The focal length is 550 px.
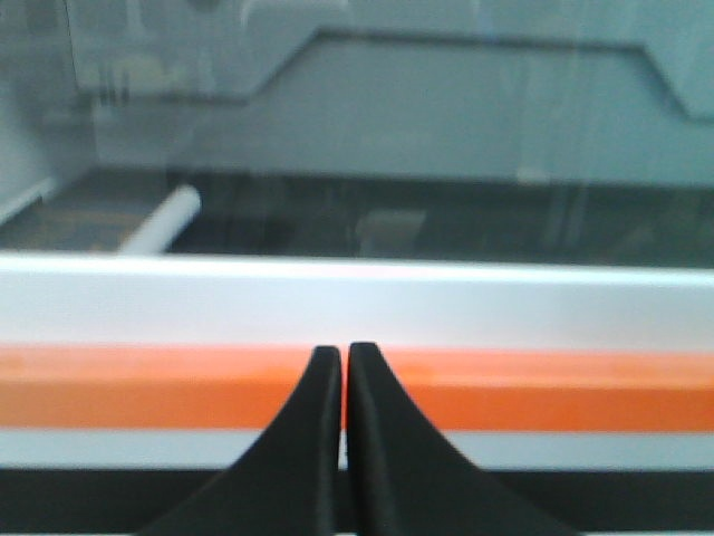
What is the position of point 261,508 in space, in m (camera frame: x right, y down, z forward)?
(-0.009, 0.030, 0.062)

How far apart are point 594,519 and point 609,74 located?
0.763 m

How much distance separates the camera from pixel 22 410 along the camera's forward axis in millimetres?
212

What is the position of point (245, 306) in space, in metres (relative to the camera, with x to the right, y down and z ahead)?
(-0.039, 0.025, 0.219)

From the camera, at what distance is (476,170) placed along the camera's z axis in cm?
93.3

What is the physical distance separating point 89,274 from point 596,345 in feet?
0.686

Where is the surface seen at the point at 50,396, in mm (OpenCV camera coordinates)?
(-110, 58, 208)

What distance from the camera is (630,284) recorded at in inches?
8.76

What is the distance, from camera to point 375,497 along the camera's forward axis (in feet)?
0.217

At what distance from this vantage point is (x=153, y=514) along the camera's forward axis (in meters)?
0.230

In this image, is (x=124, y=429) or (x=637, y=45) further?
(x=637, y=45)

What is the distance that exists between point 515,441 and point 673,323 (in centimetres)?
8.3

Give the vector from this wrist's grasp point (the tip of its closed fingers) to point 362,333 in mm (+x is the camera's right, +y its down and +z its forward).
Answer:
(7, 7, 107)

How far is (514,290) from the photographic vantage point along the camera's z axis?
0.221 metres

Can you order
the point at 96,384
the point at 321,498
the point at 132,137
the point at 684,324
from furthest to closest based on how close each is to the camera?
the point at 132,137 → the point at 684,324 → the point at 96,384 → the point at 321,498

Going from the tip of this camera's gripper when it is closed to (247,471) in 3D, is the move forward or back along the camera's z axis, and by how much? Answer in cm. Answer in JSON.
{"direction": "back", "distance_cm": 4.9}

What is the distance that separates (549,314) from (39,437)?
0.209 m

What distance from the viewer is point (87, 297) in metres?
0.217

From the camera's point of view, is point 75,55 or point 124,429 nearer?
point 124,429

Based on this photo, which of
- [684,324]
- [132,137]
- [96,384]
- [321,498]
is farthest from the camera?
[132,137]

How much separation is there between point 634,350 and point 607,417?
0.035 meters

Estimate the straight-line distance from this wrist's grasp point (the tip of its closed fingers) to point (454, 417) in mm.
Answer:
110

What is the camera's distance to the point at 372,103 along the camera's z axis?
0.860m

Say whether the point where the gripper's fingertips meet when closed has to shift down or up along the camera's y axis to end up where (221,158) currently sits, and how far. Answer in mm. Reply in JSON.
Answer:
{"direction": "up", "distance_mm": 166}

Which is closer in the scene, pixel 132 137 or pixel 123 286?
pixel 123 286

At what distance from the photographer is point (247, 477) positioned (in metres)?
0.070

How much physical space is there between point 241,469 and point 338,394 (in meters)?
0.026
